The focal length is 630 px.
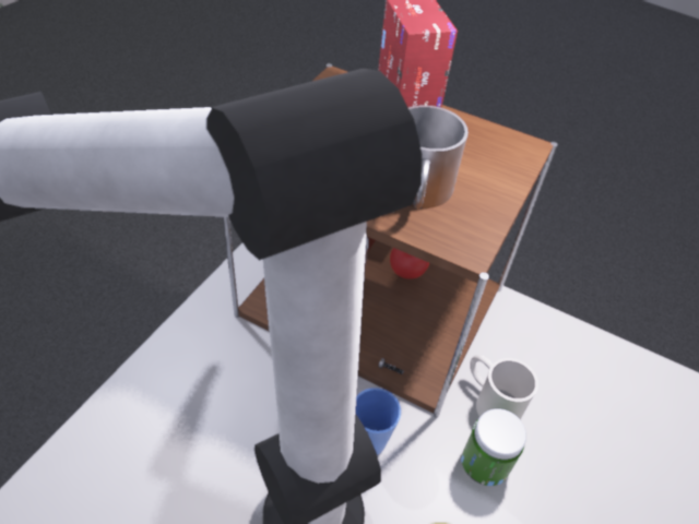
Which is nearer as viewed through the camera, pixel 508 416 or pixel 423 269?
pixel 508 416

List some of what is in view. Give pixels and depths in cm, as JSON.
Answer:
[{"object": "jar", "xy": [494, 447], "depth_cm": 79.6}, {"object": "cup", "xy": [378, 415], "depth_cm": 88.5}, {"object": "box", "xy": [417, 50], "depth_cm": 75.0}, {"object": "mug", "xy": [508, 382], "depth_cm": 94.2}]

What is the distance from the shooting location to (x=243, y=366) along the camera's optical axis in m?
0.963

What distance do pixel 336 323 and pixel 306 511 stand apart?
0.873 feet

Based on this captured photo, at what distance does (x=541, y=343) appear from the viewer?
1.028 m

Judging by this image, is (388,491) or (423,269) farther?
(423,269)

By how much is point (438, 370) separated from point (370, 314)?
5.62 inches

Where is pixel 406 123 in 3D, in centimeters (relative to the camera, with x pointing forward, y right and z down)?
(38.3, 3.5, -8.4)

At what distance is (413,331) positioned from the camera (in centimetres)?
100.8

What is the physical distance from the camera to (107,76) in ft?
8.265

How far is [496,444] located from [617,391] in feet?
0.957

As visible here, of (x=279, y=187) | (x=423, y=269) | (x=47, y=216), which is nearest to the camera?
(x=279, y=187)

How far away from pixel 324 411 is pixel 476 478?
0.393 metres

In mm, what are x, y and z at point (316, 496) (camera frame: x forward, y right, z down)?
(640, -34, 237)

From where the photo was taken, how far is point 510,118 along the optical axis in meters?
2.507

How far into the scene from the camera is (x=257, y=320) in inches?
39.49

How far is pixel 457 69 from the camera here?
2.728 metres

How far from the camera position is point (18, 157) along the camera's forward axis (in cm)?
48.2
